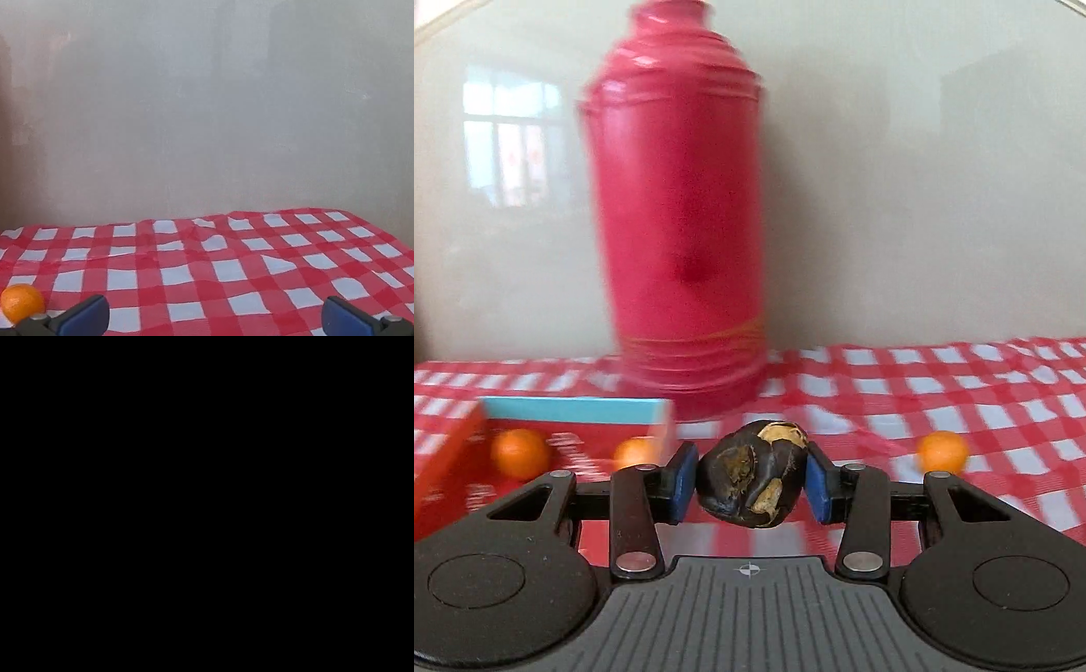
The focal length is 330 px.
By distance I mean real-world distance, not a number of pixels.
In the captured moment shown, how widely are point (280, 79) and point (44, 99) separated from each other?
337 mm

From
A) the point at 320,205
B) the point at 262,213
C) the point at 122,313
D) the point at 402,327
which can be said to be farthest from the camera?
the point at 320,205

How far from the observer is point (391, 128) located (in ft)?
1.749

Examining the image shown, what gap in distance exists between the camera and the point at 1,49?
380 millimetres

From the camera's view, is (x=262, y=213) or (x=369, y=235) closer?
(x=369, y=235)

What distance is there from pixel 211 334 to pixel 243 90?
0.341m

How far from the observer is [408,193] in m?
0.571

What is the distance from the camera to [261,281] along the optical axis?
0.307m

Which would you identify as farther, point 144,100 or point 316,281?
point 144,100

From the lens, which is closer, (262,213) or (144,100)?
(144,100)

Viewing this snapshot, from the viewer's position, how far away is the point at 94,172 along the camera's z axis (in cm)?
44.5

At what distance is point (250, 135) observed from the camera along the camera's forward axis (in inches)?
19.00

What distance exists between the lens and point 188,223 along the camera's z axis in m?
0.434

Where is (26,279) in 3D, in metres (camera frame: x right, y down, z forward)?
(-0.189, 0.108, 0.290)

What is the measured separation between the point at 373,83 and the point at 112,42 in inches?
16.64

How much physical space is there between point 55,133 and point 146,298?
0.271 meters

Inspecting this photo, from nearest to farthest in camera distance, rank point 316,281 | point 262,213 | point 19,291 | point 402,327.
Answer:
point 402,327
point 19,291
point 316,281
point 262,213

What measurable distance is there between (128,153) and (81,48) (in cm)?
16.3

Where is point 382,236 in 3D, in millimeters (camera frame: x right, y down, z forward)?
(250, 90, 415)

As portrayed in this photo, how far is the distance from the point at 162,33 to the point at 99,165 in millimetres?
202

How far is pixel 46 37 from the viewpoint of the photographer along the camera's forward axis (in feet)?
1.288

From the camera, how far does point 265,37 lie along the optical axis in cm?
45.7

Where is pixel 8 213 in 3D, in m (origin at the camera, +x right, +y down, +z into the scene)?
(-0.295, 0.056, 0.423)
